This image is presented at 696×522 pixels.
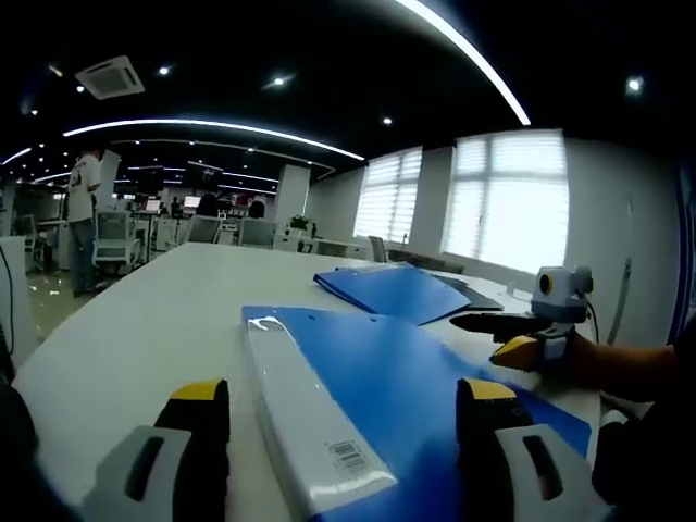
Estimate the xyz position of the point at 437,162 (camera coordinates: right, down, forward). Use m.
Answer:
(1.445, -1.784, 3.091)

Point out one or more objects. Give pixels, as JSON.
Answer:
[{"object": "white table", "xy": [141, 315]}]

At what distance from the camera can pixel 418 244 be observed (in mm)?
3425

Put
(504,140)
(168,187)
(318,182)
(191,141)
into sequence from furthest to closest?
(318,182), (191,141), (168,187), (504,140)

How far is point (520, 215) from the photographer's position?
1975 millimetres

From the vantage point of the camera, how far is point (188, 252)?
58.3 centimetres

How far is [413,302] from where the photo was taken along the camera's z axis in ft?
1.449

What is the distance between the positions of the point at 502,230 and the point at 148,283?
293.8 centimetres

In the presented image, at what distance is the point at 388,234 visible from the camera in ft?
13.412

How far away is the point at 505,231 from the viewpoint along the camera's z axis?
7.115 feet

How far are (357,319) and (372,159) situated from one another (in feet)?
16.927

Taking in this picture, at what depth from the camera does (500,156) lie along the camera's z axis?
6.989 ft

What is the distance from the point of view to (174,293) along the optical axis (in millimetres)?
266

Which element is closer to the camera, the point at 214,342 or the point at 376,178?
the point at 214,342

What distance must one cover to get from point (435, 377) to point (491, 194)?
2.975m

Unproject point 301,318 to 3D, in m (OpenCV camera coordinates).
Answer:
(-0.050, 0.048, 0.254)

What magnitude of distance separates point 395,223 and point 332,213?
2446 mm

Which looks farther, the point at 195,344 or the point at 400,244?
the point at 400,244
